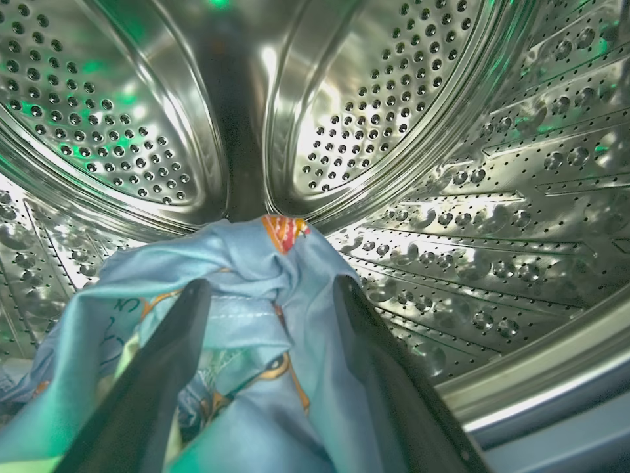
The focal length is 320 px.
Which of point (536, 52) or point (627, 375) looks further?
point (536, 52)

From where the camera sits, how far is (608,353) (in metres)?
0.124

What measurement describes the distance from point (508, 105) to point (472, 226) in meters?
0.103

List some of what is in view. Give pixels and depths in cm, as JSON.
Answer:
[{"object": "perforated steel drum", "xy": [485, 197], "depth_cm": 26.8}]

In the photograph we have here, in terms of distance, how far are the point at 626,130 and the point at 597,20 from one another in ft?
0.257

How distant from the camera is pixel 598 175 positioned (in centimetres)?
21.8

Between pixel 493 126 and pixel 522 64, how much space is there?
0.049 m

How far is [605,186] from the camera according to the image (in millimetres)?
213

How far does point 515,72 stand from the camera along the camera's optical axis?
0.260 metres

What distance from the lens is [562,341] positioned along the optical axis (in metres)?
0.140

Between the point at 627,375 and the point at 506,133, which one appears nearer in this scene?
the point at 627,375

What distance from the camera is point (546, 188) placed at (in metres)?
0.240

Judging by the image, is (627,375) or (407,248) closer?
(627,375)

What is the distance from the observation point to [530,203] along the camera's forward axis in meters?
0.245

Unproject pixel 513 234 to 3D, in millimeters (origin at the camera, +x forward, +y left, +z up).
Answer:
(245, -143, 2)

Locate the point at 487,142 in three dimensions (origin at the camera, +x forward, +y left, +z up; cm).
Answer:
(27.9, -14.4, 7.8)

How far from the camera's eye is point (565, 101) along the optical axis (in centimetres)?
23.8

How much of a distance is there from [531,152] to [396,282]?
0.143 meters
